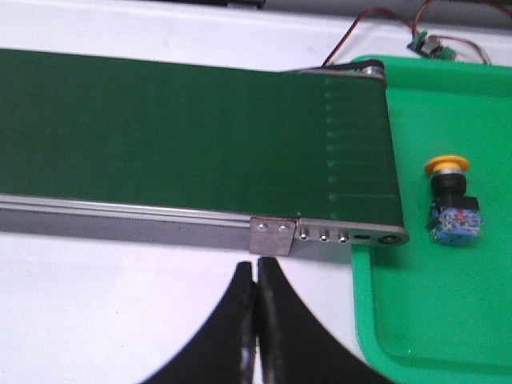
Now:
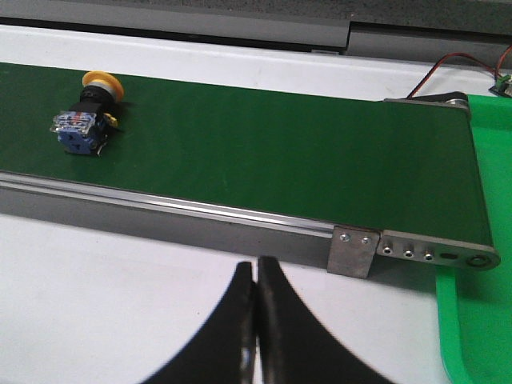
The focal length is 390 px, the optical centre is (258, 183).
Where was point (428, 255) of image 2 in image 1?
[342, 238]
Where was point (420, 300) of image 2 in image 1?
[338, 272]
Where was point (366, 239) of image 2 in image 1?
[283, 227]
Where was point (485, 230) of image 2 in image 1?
[396, 211]
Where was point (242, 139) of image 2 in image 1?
[149, 123]
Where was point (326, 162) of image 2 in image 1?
[241, 145]
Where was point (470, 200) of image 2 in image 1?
[381, 179]
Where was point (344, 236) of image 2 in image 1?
[261, 226]
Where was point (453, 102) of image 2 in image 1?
[369, 70]
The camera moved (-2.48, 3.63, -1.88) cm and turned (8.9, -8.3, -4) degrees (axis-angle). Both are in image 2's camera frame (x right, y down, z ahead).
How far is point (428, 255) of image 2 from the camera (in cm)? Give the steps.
Match in image 1: (342, 238)
Lens distortion: small
Without the rotation = (342, 238) rotated by (-8.9, 8.3, 4) degrees = (401, 314)
Shift in y = 314 - 255 = 59 px
Pixels from centre = 314 - 183 = 131 px
Depth = (focal length × move down - pixels from centre × move ahead) / shift = (390 × 3.63 - 131 × (-1.88)) / 59 = (1415.7 - (-246.28)) / 59 = 1661.98 / 59 = 28.2 cm
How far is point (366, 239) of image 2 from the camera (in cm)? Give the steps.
Match in image 1: (283, 227)
Lens distortion: small
Without the rotation = (283, 227) rotated by (-8.9, 8.3, 4) degrees = (337, 295)
Shift in y = 295 - 239 = 56 px
Pixels from centre = 295 - 183 = 112 px
Depth = (focal length × move down - pixels from centre × move ahead) / shift = (390 × 3.63 - 112 × (-1.88)) / 56 = (1415.7 - (-210.56)) / 56 = 1626.26 / 56 = 29.0 cm
